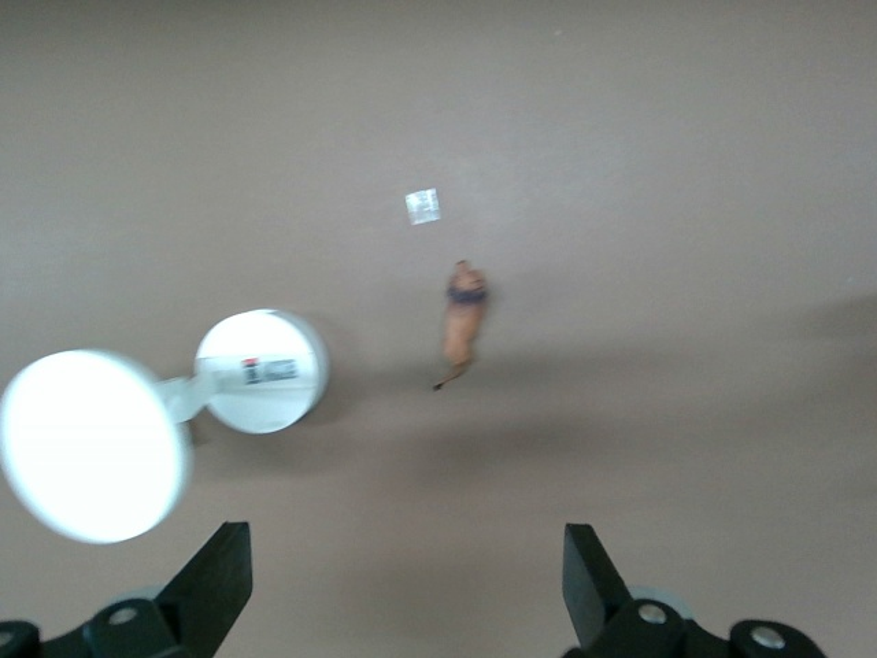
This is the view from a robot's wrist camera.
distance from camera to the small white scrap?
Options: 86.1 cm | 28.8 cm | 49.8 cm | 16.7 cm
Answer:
49.8 cm
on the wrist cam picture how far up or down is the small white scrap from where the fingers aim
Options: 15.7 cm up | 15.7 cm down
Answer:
15.7 cm up
